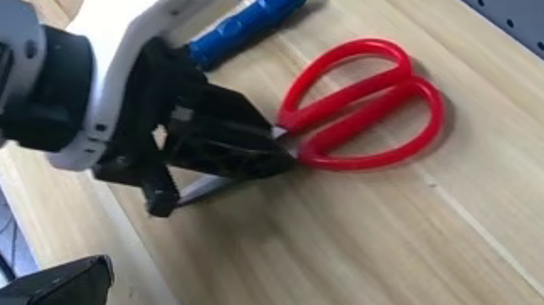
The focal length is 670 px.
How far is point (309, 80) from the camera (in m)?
0.388
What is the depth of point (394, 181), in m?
0.345
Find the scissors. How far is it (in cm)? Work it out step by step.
Location: (332, 120)
Endpoints: (299, 165), (412, 68)
Span in the image = sqrt((412 - 299)**2 + (165 - 68)**2) = 149 px
Real span ~ 8.5 cm
Depth = focal length * real span / span in the image = 670 * 8.5 / 149 = 38.2 cm
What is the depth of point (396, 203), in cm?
33.8
